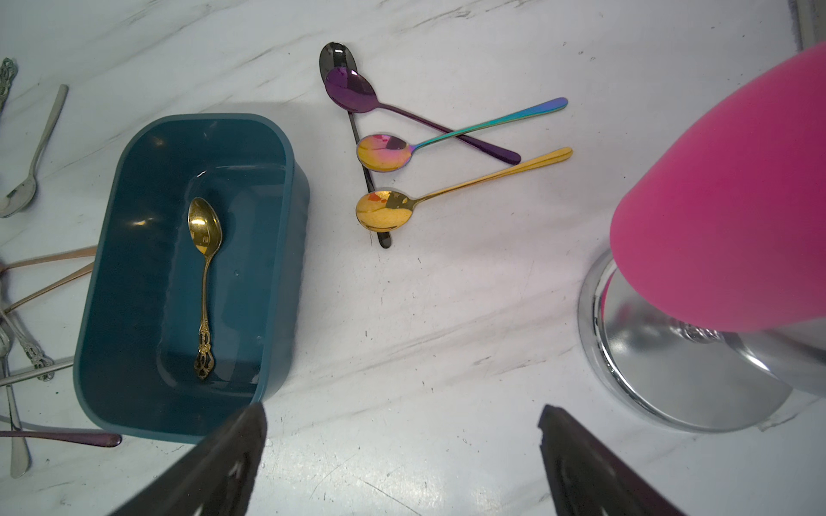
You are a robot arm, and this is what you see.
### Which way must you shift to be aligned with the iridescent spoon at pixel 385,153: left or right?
Left

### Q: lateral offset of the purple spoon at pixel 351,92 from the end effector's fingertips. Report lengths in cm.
Left by 5.3 cm

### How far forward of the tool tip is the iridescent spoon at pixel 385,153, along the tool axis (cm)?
Around 22.9 cm

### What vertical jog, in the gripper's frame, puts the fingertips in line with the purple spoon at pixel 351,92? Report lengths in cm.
Up by 9.8 cm

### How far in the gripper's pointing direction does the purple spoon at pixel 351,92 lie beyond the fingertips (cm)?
Around 27.0 cm

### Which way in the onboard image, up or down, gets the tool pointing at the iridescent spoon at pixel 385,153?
Up

